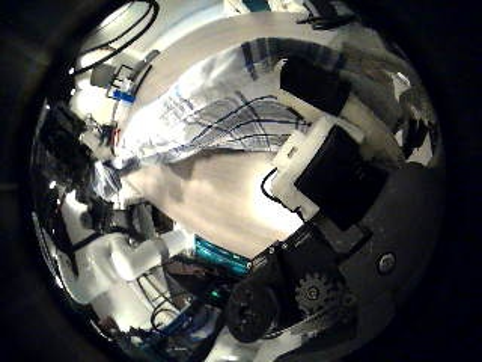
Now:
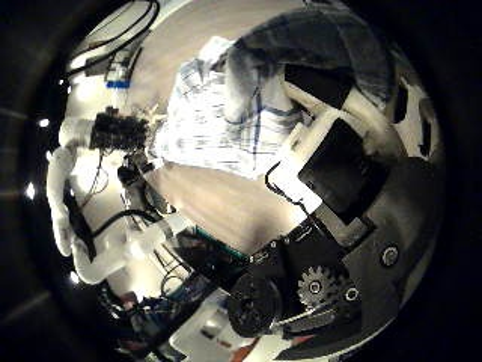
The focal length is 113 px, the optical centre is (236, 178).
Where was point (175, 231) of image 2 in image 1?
[171, 253]
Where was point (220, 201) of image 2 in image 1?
[238, 199]
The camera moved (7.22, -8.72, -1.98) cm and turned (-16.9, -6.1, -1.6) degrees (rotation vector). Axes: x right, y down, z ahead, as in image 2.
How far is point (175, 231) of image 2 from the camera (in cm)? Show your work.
Same point in image 1: (171, 253)
Lens distortion: too large to triangulate
Depth ≈ 45.2 cm
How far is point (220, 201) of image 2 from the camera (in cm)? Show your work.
Same point in image 1: (238, 199)
Lens distortion: small
With the camera's turn undone = (238, 199) rotated by (16.9, 6.1, 1.6) degrees = (250, 166)
Shift in y = 166 - 201 = -35 px
Pixels from centre = 166 - 178 = -12 px
Depth = (focal length * move down - pixels from centre * move ahead) / shift = (113 * (-8.72) - (-12) * (-1.98)) / (-35) = (-985.36 - 23.76) / (-35) = -1009.12 / (-35) = 28.8 cm
